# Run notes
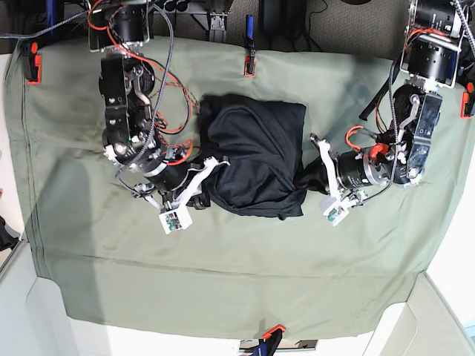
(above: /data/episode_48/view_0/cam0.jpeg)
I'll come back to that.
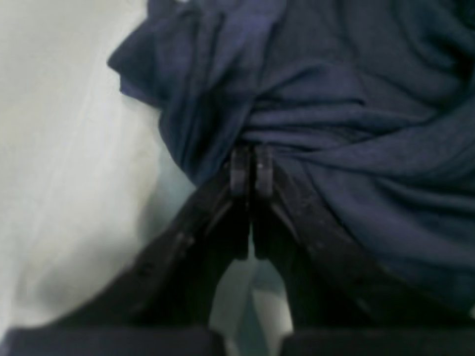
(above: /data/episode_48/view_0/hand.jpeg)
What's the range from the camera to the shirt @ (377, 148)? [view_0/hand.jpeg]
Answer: 14.6 cm.
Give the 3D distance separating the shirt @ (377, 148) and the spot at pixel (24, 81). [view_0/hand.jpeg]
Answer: 20.4 cm.
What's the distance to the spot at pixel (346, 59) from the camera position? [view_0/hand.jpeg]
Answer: 16.0 cm.
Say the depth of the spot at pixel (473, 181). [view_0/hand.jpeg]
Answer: 14.7 cm.
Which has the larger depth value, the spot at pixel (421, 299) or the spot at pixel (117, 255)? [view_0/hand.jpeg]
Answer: The spot at pixel (117, 255).
